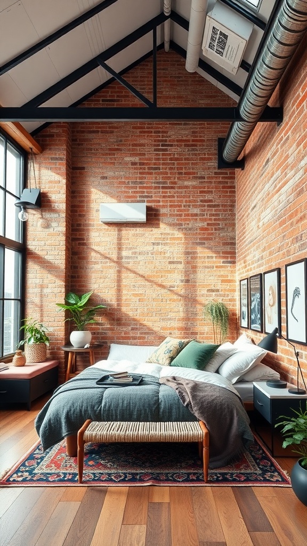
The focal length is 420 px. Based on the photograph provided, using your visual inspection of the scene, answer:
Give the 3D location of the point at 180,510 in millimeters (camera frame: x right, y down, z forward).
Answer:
(161, 1420, 2535)

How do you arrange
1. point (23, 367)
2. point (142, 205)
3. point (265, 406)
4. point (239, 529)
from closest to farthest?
point (239, 529)
point (265, 406)
point (23, 367)
point (142, 205)

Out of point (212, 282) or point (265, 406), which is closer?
point (265, 406)

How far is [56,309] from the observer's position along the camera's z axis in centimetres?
593

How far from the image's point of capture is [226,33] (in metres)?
4.24

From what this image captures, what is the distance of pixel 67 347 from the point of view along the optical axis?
5676mm

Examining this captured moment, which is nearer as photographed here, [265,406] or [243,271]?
[265,406]

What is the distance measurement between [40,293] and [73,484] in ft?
11.3

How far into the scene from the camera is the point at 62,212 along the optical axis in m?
6.00

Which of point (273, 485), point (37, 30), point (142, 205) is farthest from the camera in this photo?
point (142, 205)

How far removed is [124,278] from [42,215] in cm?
147

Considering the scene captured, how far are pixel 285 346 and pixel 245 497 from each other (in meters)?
1.59

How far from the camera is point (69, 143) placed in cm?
620

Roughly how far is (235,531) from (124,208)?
14.9 ft

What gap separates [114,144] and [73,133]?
2.14 feet

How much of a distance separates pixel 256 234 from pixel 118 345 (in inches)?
94.3

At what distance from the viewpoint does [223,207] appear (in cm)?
623

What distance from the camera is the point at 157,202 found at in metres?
6.22

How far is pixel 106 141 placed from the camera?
20.7 ft

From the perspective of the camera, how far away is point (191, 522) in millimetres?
2400

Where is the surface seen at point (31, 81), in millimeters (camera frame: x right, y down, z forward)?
(-1424, -2231, 4926)

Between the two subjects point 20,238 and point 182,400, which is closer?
point 182,400

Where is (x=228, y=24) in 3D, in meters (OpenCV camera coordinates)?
(0.73, -2.43, 4.13)
